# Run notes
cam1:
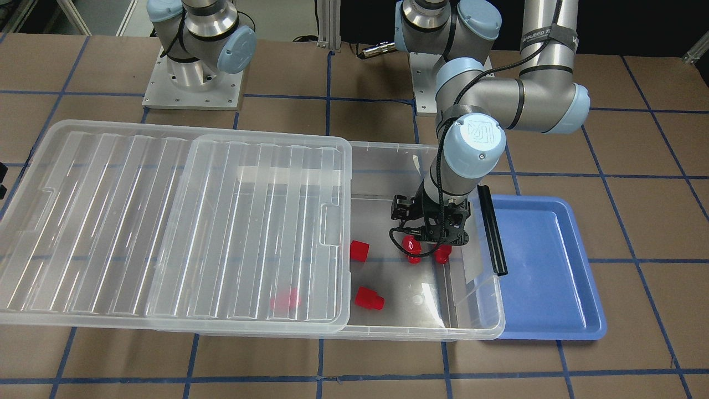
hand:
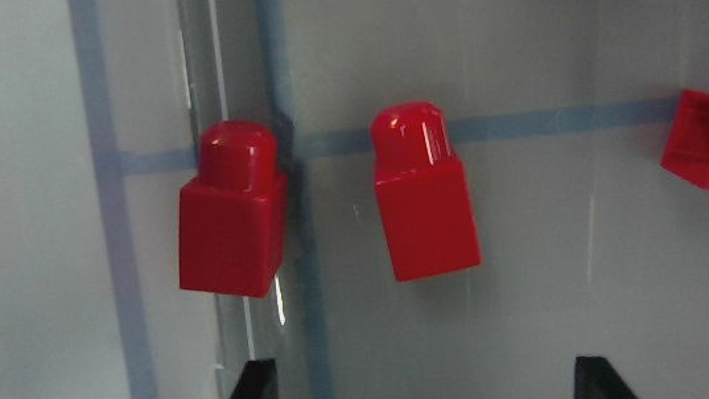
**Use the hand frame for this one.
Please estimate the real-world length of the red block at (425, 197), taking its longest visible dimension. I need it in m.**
0.060

